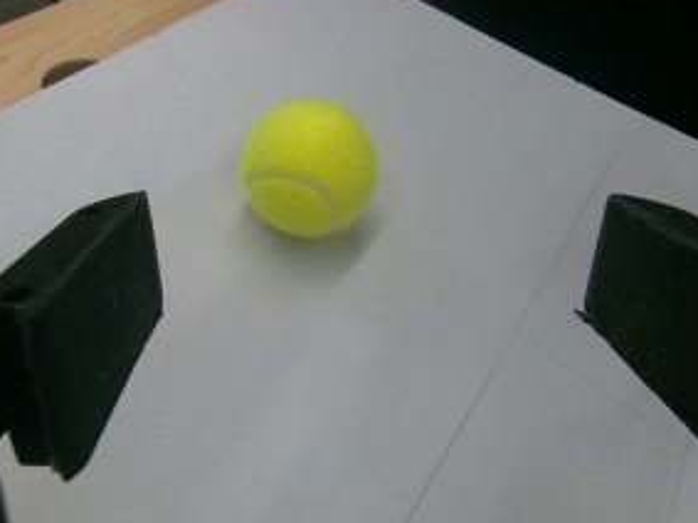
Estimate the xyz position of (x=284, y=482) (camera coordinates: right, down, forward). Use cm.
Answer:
(-2.5, 8.7, 20.8)

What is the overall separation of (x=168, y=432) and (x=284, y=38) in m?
0.295

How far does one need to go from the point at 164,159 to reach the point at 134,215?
0.734 feet

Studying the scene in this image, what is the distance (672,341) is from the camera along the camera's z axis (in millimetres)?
82

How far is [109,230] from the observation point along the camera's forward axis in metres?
0.083

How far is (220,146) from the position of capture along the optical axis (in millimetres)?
313

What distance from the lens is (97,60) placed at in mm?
375

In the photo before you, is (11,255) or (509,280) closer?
(11,255)

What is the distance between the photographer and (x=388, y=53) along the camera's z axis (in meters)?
0.404

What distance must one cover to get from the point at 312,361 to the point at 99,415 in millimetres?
165

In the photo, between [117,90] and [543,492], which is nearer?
[543,492]

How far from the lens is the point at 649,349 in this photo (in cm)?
8.7

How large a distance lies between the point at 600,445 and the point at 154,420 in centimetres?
19.6

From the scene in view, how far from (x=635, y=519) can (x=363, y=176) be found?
18.8 centimetres

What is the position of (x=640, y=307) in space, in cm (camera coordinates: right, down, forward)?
(4.8, 0.8, 8.9)

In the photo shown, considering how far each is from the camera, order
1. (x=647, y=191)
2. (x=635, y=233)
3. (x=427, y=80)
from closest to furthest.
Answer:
(x=635, y=233) → (x=647, y=191) → (x=427, y=80)

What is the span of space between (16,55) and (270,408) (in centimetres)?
31.3

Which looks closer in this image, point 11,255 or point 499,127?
point 11,255

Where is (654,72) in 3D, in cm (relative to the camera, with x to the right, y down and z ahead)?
(43.6, -27.0, 77.1)

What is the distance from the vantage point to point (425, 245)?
296mm

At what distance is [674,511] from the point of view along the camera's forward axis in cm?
22.9

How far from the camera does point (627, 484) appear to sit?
0.765 ft

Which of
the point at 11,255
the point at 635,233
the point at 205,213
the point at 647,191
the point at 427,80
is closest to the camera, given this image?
the point at 635,233
